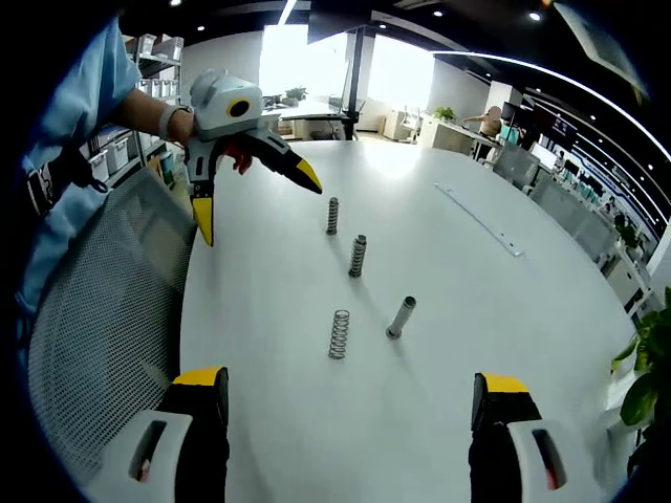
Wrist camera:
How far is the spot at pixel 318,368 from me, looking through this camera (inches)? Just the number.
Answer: 7.8
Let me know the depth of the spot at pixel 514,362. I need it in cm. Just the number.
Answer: 20.5
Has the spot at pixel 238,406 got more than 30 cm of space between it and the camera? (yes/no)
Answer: No
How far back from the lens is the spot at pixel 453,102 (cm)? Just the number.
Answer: 350.2
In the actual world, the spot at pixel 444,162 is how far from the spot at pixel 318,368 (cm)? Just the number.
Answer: 84.3
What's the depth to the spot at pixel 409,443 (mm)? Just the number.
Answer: 147
